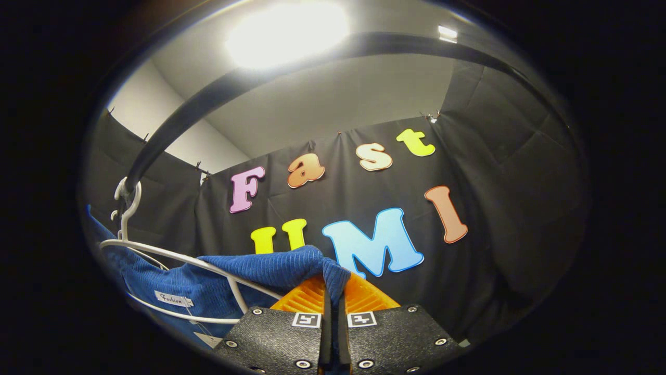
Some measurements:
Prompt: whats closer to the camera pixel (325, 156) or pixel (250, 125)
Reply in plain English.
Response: Pixel (325, 156).

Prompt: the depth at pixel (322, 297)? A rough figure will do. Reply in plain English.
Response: It's roughly 92 mm from the lens.

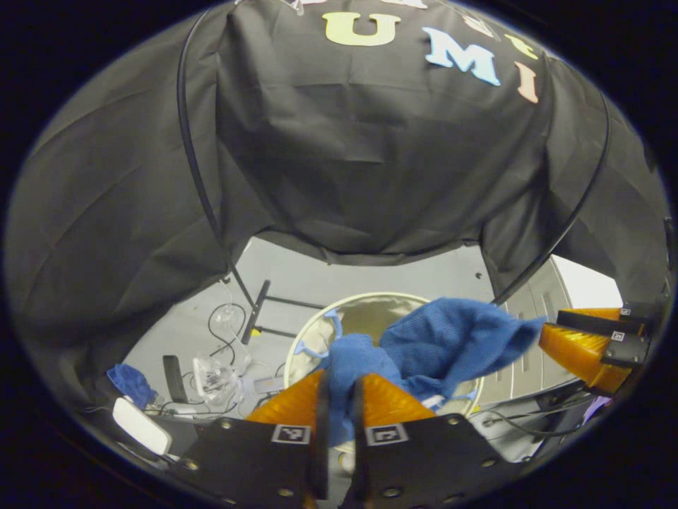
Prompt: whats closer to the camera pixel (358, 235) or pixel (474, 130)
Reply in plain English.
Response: Pixel (474, 130).

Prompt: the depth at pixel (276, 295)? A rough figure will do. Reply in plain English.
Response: It's roughly 991 mm from the lens.

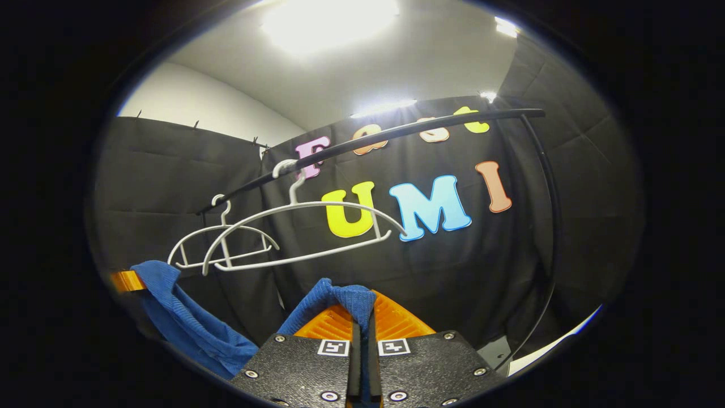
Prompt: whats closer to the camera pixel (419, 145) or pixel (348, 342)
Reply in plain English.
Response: Pixel (348, 342).

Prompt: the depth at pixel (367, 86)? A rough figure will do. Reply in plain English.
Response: It's roughly 1974 mm from the lens.

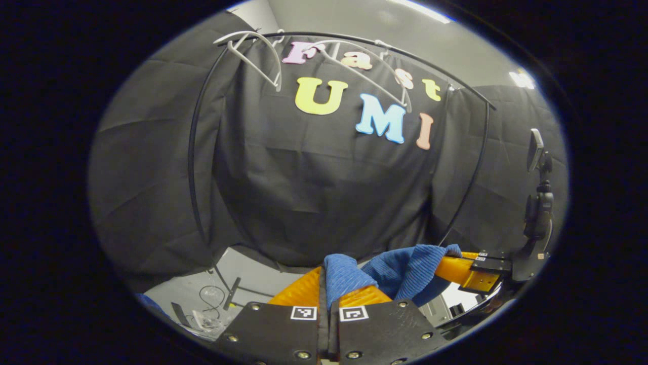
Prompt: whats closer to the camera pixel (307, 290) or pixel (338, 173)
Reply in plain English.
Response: Pixel (307, 290).

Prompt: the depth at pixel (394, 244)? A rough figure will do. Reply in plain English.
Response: It's roughly 1001 mm from the lens.

